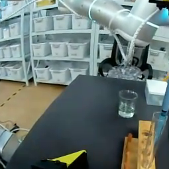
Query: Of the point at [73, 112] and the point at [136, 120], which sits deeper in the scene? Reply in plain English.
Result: Between the point at [73, 112] and the point at [136, 120], the more distant from the lens is the point at [73, 112].
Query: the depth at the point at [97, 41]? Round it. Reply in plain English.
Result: Looking through the camera, the point at [97, 41] is about 1.9 m away.
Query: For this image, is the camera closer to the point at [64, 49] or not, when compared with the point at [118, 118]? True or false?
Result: False
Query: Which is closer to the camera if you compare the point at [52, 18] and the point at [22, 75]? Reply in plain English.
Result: Comparing the point at [52, 18] with the point at [22, 75], the nearer to the camera is the point at [52, 18].
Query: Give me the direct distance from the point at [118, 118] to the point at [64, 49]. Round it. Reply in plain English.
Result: The 3D distance between the point at [118, 118] and the point at [64, 49] comes to 1.8 m.
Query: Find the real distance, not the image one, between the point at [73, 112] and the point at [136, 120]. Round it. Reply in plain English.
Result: The point at [73, 112] and the point at [136, 120] sit about 0.2 m from each other.
